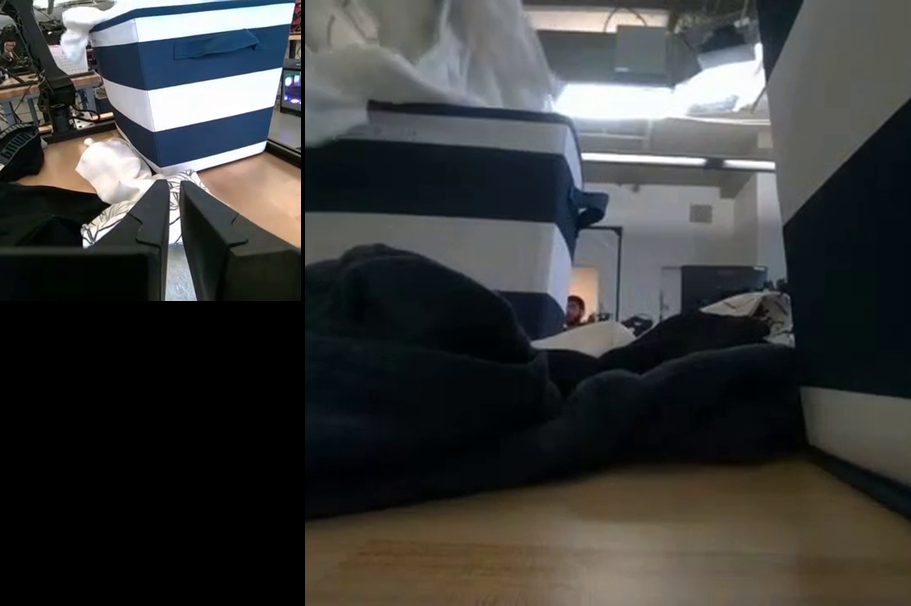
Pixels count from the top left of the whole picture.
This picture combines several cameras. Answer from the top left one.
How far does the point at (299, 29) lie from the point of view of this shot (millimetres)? Approx. 3636 mm.
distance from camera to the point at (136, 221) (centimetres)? Approx. 7.0 cm.
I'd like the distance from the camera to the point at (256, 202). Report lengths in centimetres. Approx. 39.1 cm.
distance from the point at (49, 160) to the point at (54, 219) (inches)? Approx. 13.4 in.
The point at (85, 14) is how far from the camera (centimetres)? Approx. 48.8 cm.
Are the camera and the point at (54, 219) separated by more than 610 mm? No.
